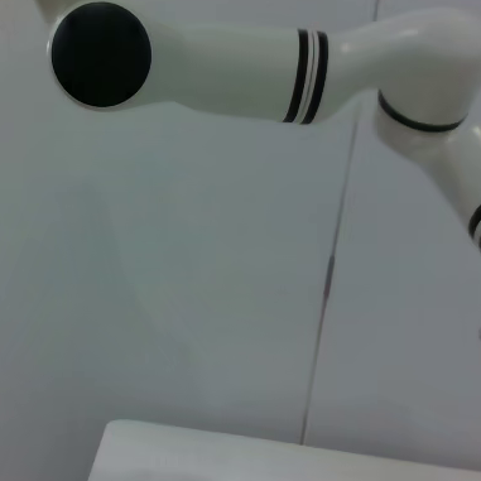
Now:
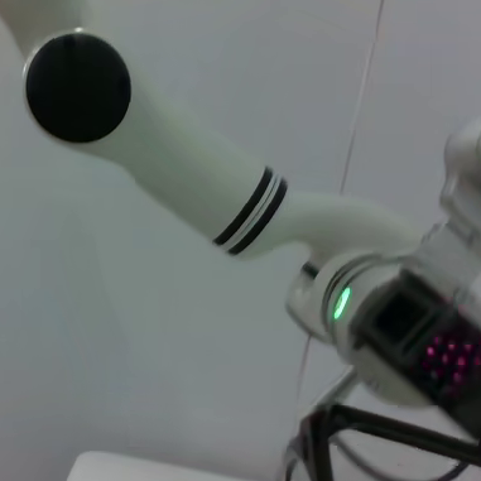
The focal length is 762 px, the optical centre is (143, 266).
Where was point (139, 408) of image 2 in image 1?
[161, 376]
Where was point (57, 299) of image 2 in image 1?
[76, 274]
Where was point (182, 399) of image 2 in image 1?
[203, 365]
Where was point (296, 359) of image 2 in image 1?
[312, 320]
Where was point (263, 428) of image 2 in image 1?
[283, 390]
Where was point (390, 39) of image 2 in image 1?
[389, 4]
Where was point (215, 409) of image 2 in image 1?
[235, 374]
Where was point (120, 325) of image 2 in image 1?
[139, 295]
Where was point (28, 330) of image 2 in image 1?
[49, 305]
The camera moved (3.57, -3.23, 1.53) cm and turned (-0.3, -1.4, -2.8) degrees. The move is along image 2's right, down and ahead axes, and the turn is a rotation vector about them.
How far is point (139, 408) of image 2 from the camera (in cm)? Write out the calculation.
In image 1: (161, 376)
Lens distortion: small
With the camera's turn undone = (161, 376) rotated by (0.3, 1.4, 2.8) degrees = (174, 373)
Disparity in x = 174 - 139 = 35 px
Pixels from centre = 174 - 143 = 31 px
Depth = (focal length · move right - pixels from centre · move ahead) / disparity = (762 · 3.57 - 31 · 1.53) / 35 = (2720.34 - 47.43) / 35 = 2672.91 / 35 = 76.4 cm
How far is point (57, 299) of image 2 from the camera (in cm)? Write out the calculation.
In image 1: (76, 274)
Lens distortion: small
With the camera's turn undone = (76, 274) rotated by (0.3, 1.4, 2.8) degrees = (95, 267)
Disparity in x = 95 - 57 = 38 px
Pixels from centre = 95 - 143 = -48 px
Depth = (focal length · move right - pixels from centre · move ahead) / disparity = (762 · 3.57 - (-48) · 1.53) / 38 = (2720.34 - (-73.44)) / 38 = 2793.78 / 38 = 73.5 cm
